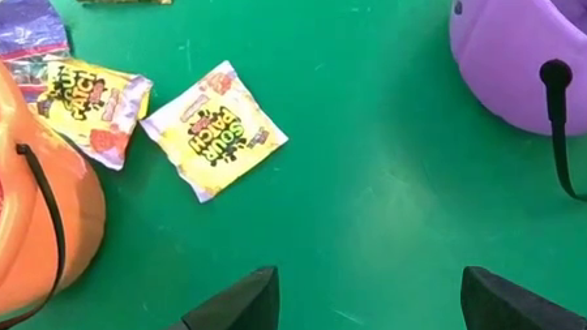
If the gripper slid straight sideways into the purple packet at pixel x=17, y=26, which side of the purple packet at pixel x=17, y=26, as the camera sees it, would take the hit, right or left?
Right

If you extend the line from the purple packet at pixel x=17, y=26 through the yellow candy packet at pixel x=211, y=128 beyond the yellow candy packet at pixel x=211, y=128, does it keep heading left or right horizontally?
Right

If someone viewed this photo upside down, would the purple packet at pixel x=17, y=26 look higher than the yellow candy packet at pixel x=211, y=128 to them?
No

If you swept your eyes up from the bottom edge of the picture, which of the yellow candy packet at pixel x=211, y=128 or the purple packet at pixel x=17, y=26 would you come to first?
The yellow candy packet

